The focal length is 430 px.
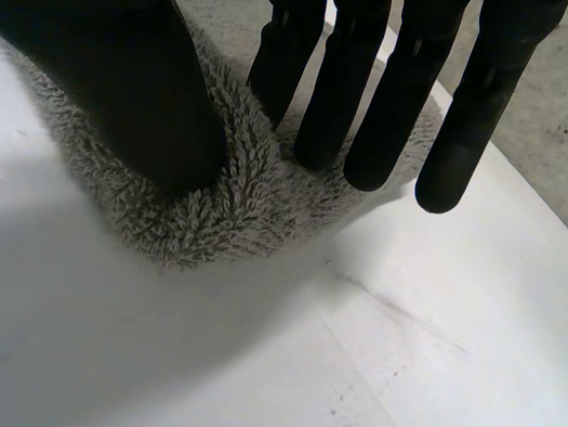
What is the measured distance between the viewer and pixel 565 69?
20.98 inches

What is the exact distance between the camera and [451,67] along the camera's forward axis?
61.8cm

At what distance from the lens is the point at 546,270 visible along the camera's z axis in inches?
14.01

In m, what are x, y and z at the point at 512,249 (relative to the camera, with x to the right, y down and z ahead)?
(0.180, 0.029, 0.327)

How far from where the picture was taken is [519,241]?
0.358m

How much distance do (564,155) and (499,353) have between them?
1.482ft

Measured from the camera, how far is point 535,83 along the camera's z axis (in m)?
0.557

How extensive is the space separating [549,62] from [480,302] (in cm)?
46.4

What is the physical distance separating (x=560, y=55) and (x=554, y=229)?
0.760 feet

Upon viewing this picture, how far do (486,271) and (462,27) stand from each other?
47.2cm

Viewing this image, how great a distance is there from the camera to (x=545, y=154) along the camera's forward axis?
1.845 ft

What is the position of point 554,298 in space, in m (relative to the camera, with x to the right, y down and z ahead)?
(0.211, 0.066, 0.322)

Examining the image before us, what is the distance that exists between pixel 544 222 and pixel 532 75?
21.6 cm

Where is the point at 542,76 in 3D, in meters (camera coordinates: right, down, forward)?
(0.346, -0.183, 0.550)

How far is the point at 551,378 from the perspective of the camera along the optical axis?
0.235m

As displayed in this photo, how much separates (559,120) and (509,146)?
0.229 ft

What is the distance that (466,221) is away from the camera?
298 mm

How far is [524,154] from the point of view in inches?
22.78
